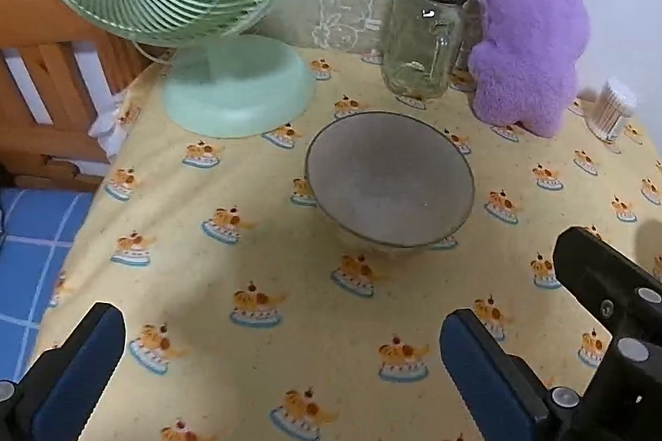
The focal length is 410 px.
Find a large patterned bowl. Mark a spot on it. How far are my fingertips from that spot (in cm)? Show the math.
Where the fingertips would meet: pixel (279, 299), depth: about 13.1 cm
Large patterned bowl: pixel (390, 183), depth: about 30.7 cm
Ahead = object depth - fingertip depth = 30.7 - 13.1 = 17.6 cm
Right of the fingertips: about 8.6 cm
Down from the fingertips: about -4.3 cm
Total distance = sqrt(ahead^2 + right^2 + down^2) = sqrt(17.6^2 + 8.6^2 + (-4.3)^2) = 20.1 cm
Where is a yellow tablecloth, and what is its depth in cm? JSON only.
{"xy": [263, 261], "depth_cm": 31.8}
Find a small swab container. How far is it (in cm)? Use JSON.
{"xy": [615, 110], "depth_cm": 37.4}
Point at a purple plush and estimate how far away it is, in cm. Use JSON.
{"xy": [530, 45], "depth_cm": 34.2}
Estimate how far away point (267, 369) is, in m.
0.27
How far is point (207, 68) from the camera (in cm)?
43.5
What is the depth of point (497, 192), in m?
0.36
